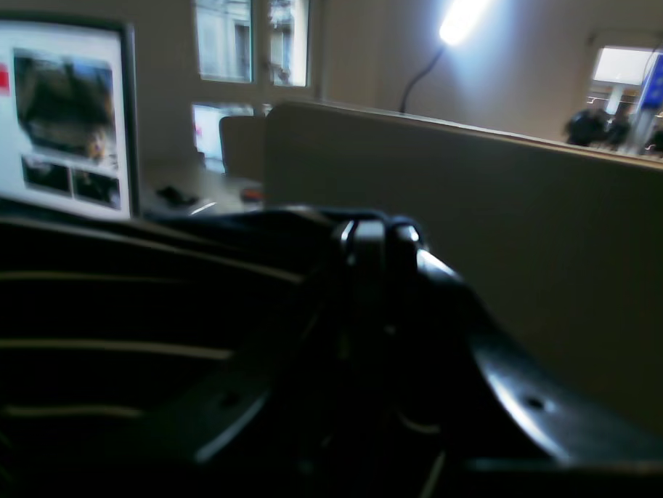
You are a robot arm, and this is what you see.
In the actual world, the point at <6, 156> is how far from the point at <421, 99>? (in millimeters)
Looks like 2605 mm.
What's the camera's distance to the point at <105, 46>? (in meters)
I'd estimate 0.666 m.
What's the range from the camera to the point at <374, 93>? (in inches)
Its depth is about 116.2 in.
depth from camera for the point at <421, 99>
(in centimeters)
I'd estimate 288.5 cm.
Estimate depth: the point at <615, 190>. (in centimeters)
It's roughly 40.1 cm from the lens.
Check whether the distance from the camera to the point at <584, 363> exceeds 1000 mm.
nope
